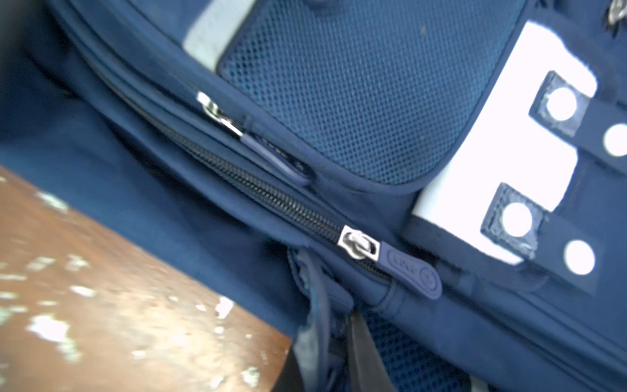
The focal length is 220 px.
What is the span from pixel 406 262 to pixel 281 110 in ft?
0.263

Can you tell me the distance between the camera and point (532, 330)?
4.07 inches

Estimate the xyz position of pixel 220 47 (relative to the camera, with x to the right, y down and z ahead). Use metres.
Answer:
(-0.029, -0.043, 0.070)

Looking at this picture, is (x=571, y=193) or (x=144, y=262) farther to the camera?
(x=144, y=262)

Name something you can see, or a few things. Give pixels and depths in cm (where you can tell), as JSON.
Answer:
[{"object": "silver zipper slider", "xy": [357, 246], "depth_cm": 9.9}, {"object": "navy fabric strap", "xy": [315, 298]}]

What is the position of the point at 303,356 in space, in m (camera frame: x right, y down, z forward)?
(-0.003, 0.048, 0.069)

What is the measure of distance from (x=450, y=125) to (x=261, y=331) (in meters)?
0.153

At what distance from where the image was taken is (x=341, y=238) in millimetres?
100

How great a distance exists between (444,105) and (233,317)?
16.3 centimetres

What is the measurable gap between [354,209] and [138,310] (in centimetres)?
13.9

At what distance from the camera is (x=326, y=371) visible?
63 millimetres

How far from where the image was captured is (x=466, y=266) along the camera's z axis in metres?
0.102

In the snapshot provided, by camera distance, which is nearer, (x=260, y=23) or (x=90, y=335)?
(x=260, y=23)

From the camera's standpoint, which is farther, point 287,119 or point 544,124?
point 544,124

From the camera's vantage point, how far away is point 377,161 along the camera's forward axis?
0.094 m

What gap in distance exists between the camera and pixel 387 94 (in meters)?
0.095

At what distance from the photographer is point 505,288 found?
10.1cm

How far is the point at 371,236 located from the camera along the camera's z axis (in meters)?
0.108
